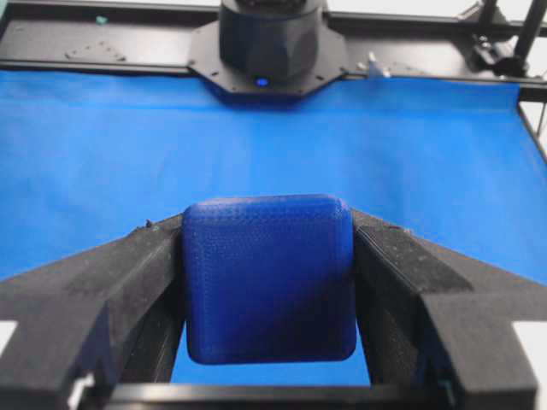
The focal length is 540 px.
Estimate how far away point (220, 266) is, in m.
0.136
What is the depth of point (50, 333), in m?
0.089
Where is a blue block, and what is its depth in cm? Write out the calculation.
Pixel: (270, 298)
Opposite edges: (185, 282), (351, 277)
Size in the image = √((351 - 185)² + (282 - 277)²) = 166 px
Actual size ≈ 4.2 cm
Distance from the camera = focal length · actual size / size in the image = 540 · 4.2 / 166 = 13.7 cm
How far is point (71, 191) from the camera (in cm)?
53.5
